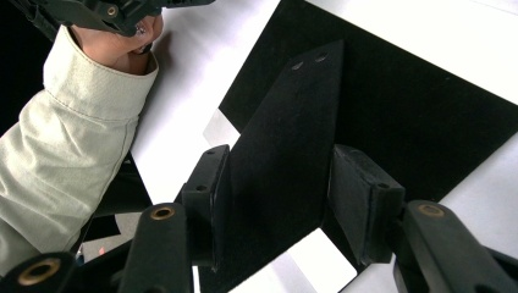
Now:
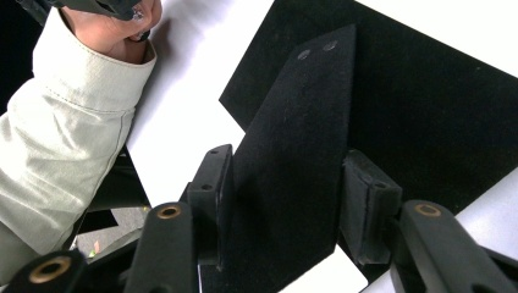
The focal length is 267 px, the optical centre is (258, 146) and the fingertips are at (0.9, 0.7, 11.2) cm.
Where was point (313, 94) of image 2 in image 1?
[305, 98]
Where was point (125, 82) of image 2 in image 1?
[129, 92]
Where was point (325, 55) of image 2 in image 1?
[316, 65]
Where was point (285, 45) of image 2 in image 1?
[280, 57]
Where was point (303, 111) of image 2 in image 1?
[296, 112]
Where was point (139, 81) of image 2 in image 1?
[142, 91]
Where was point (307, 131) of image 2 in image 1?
[299, 128]
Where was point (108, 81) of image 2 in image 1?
[113, 91]
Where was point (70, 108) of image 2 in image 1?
[77, 117]
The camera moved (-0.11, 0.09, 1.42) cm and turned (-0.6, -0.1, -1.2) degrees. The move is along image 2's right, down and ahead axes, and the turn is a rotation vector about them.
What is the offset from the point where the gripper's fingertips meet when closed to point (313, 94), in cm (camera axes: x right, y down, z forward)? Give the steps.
Match in image 1: (305, 98)
Lens distortion: small
Without the rotation = (305, 98) rotated by (0.6, 0.1, 1.2) degrees = (307, 96)
Shift in x = 307 - 313 = -6 px, too small to triangulate
Depth by eye: about 11.4 cm
Right of the camera = (x - centre x) * depth / focal length = (313 - 258) * 11.4 / 267 = 2.3 cm
Down from the camera = (y - centre y) * depth / focal length = (94 - 146) * 11.4 / 267 = -2.2 cm
From the fingertips = (right, down, depth) - fingertips = (2.3, -2.2, 11.4) - (0.9, 0.7, 11.2) = (1.4, -2.9, 0.2) cm
Is that point where the fingertips would close? no
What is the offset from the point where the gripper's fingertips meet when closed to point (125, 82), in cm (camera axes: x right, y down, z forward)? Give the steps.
Match in image 1: (129, 92)
Lens distortion: small
Without the rotation = (129, 92) rotated by (0.6, 0.1, 1.2) degrees = (130, 86)
Shift in x = 130 - 125 = 5 px, too small to triangulate
Depth by eye: about 24.3 cm
Right of the camera: about -12.3 cm
Down from the camera: about -5.9 cm
From the fingertips = (right, down, depth) - fingertips = (-12.3, -5.9, 24.3) - (0.9, 0.7, 11.2) = (-13.2, -6.6, 13.1) cm
Is that point where the fingertips would close? no
